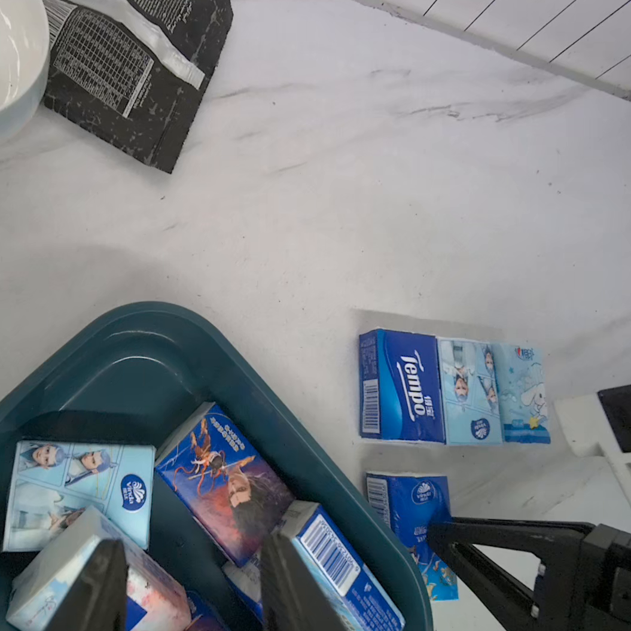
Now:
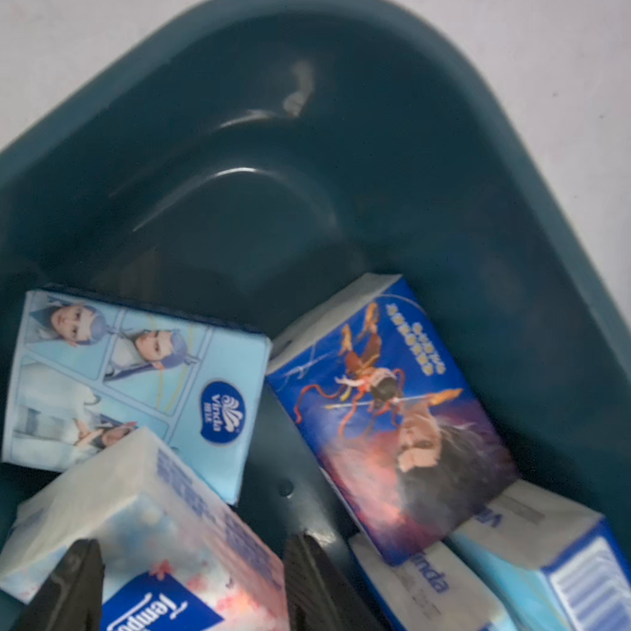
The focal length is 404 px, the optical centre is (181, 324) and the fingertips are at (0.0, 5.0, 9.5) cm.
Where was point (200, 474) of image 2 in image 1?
[125, 531]
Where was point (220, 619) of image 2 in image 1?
[145, 613]
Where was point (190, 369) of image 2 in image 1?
[113, 470]
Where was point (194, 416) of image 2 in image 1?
[118, 497]
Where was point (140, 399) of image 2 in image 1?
[86, 493]
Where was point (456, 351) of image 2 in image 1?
[249, 436]
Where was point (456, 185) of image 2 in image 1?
[220, 363]
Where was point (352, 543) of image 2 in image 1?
[222, 567]
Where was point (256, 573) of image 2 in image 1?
[163, 584]
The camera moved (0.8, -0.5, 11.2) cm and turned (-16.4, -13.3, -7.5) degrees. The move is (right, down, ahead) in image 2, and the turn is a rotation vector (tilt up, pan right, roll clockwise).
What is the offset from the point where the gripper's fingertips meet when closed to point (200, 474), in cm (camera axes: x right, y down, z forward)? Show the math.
In image 1: (125, 531)
Lens distortion: small, but non-square pixels can throw off triangulation
Estimated depth ≈ 12.0 cm
Right of the camera ≈ 0.6 cm
Down from the camera ≈ 4.2 cm
From the fingertips = (right, down, depth) - fingertips = (0.6, 4.2, 12.0) - (0.0, 5.0, 9.5) = (0.6, -0.8, 2.5) cm
If I closed now, would that point be between the fingertips? no
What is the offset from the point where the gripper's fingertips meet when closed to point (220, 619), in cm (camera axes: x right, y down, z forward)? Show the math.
In image 1: (145, 613)
Lens distortion: small
Corrected for the turn = (145, 613) rotated by (16.4, 13.3, 7.5) degrees = (213, 464)
Parallax in y = 464 - 619 = -155 px
Pixels from centre = 464 - 324 = 140 px
Depth = (focal length * move down - pixels from centre * move ahead) / parallax = (404 * (-0.5) - 140 * 11.2) / (-155) = (-202 - 1568) / (-155) = -1770 / (-155) = 11.4 cm
Right of the camera ≈ 1.1 cm
Down from the camera ≈ 7.8 cm
From the fingertips = (right, down, depth) - fingertips = (1.1, 7.8, 11.4) - (0.0, 5.0, 9.5) = (1.1, 2.8, 1.9) cm
If I closed now, would that point be between the fingertips? no
